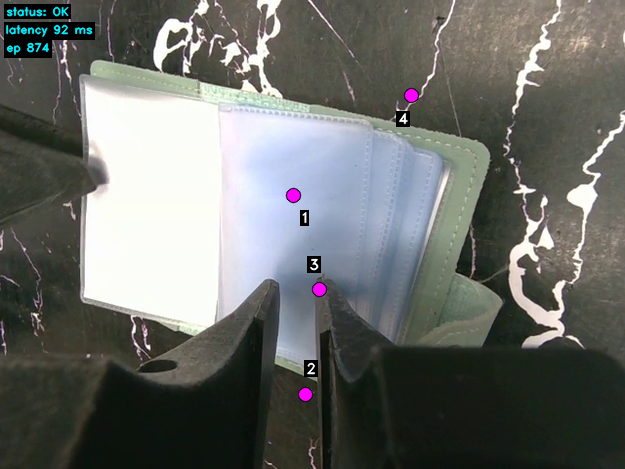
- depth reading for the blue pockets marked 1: 14.1 centimeters.
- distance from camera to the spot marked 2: 17.8 centimeters.
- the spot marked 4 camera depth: 12.9 centimeters.
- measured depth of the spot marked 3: 14.1 centimeters.
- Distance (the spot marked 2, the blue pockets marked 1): 8.8 centimeters.
